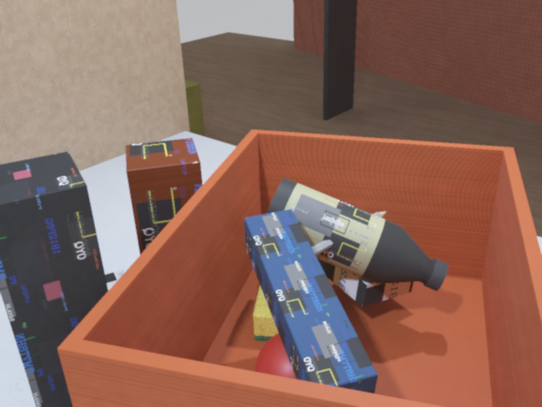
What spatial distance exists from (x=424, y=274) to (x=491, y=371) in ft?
0.357

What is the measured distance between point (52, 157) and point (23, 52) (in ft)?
1.752

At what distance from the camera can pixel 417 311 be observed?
627mm

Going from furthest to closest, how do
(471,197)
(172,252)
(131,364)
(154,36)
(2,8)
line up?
1. (154,36)
2. (2,8)
3. (471,197)
4. (172,252)
5. (131,364)

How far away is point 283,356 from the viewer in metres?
0.469

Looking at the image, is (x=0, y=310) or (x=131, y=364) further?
(x=0, y=310)

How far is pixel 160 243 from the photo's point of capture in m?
0.452

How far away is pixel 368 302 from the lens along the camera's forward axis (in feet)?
1.917

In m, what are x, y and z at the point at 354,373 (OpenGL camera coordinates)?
(0.057, -0.116, -0.382)

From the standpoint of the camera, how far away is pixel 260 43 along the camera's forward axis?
592.3 cm

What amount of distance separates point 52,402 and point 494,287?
1.392 feet

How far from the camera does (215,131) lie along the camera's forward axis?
3557mm

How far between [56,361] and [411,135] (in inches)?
125.25

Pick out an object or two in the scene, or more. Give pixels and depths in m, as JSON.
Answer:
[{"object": "box", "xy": [306, 305], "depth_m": 0.429}]

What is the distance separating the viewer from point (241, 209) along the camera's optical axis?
0.643 metres

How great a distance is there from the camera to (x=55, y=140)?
3.150 feet

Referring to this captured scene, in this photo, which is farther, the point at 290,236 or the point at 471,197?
the point at 471,197

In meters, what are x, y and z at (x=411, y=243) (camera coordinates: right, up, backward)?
(0.138, -0.040, -0.550)
